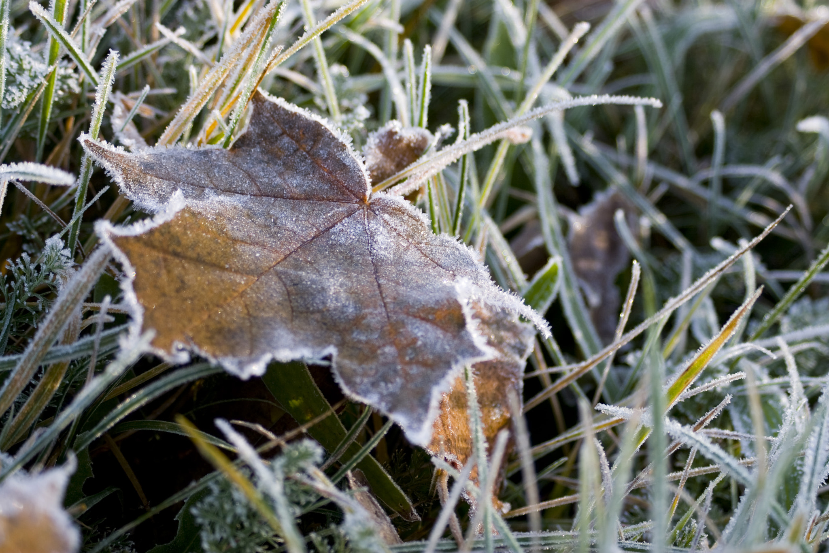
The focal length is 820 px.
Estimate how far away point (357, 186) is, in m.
0.165
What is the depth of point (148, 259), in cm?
13.6
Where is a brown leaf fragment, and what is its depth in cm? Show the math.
Position in the image: (299, 265)
Edge pixels: (80, 139), (492, 355)
Apparent span = sqrt((492 - 80)^2 + (355 - 139)^2) = 465 px
Real span: about 8.3 cm
Distance from the camera = focal length * real span / apparent span = 820 * 8.3 / 465 = 14.6 cm
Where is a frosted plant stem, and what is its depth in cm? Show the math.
Position in the image: (492, 137)
Edge pixels: (372, 189), (655, 99)
Apparent span = sqrt((655 - 372)^2 + (189 - 99)^2) = 297 px
Real span: about 6.4 cm
Distance from the camera = focal length * real span / apparent span = 820 * 6.4 / 297 = 17.7 cm
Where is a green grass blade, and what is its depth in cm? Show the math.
Position in the image: (93, 134)
Edge pixels: (70, 250), (113, 50)
Apparent span = sqrt((113 - 70)^2 + (250 - 50)^2) = 205 px
Real span: about 4.1 cm
Distance from the camera = focal length * real span / apparent span = 820 * 4.1 / 205 = 16.4 cm
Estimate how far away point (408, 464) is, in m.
0.177
